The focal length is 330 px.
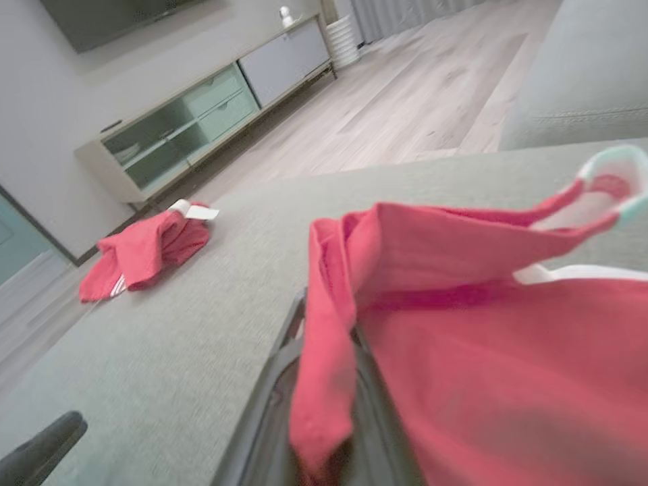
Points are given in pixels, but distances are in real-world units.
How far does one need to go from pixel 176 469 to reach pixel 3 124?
2169 mm

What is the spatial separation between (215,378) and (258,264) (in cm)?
11.8

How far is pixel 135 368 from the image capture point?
0.916 ft

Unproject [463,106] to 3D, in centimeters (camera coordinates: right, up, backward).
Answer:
(55.9, 54.4, -138.3)

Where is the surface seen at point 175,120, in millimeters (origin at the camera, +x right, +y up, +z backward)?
(-891, 731, -2021)

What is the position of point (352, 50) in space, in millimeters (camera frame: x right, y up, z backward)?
(253, 1700, -3077)

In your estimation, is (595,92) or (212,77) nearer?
(595,92)

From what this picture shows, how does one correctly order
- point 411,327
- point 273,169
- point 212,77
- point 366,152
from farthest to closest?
point 212,77, point 273,169, point 366,152, point 411,327

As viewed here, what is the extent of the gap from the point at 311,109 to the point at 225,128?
0.650m

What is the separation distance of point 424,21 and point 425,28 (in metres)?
0.273

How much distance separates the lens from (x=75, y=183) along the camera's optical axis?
1838 millimetres

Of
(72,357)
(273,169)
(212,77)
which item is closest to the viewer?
(72,357)

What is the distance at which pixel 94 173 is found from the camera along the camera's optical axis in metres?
1.875

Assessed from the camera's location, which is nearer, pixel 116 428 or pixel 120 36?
pixel 116 428

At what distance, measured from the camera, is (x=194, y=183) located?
219.5 cm

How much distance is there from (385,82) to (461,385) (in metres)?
2.316

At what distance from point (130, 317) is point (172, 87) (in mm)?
2277

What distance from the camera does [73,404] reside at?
0.287 metres

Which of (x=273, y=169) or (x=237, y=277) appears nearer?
(x=237, y=277)

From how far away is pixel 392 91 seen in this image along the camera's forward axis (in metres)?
1.959

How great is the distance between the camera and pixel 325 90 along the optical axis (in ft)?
9.032

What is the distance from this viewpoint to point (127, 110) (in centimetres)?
201.2

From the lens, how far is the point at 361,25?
11.802 ft
